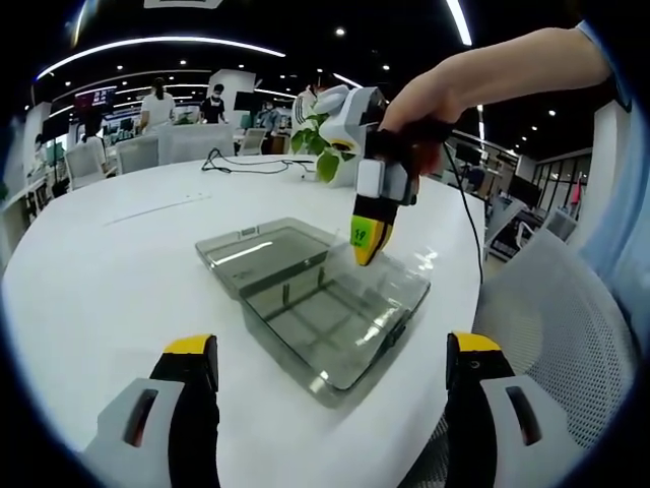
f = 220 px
**I want to know how far the spot at <209, 227> is from the camera.
A) 0.21 m
B) 0.33 m**
B

**distance from camera to the spot at <380, 120>?
A) 0.18 m
B) 0.11 m
C) 0.52 m
D) 0.31 m**
A

**Is it more than 0.29 m from the camera to the spot at <417, 417>?
A) No
B) Yes**
A

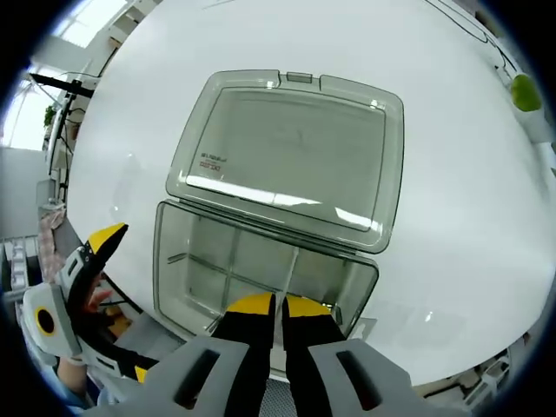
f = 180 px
**I want to know how far the spot at <268, 60> is from the camera.
A) 0.10 m
B) 0.07 m
C) 0.15 m**
C

**distance from camera to the spot at <173, 278>?
A) 0.08 m
B) 0.02 m
C) 0.15 m
D) 0.04 m**
C

**Is it more than 0.31 m from the camera to the spot at <211, 162>?
A) No
B) Yes**
A

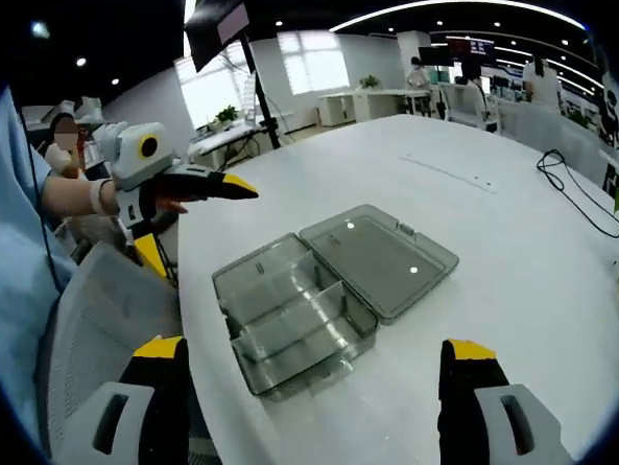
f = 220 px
**I want to know how far the spot at <231, 140> is from the camera.
A) 0.50 m
B) 0.80 m**
B

**distance from camera to the spot at <325, 146>?
A) 0.24 m
B) 0.71 m
C) 0.50 m
D) 0.35 m**
B

**Is it more than 0.4 m from the camera to the spot at <385, 376>?
A) Yes
B) No**
B

